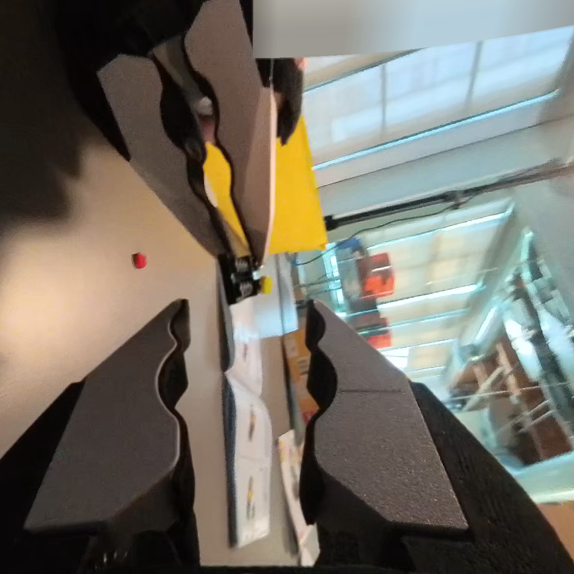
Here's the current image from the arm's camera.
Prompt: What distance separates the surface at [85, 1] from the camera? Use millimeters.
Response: 163

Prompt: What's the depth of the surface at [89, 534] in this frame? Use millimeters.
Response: 54

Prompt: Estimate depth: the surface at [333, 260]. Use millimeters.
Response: 4482

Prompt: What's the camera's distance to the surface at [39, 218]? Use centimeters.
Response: 14.9

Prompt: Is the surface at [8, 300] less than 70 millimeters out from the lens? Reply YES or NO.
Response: NO

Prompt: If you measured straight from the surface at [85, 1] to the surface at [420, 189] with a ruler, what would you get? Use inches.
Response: 146.8

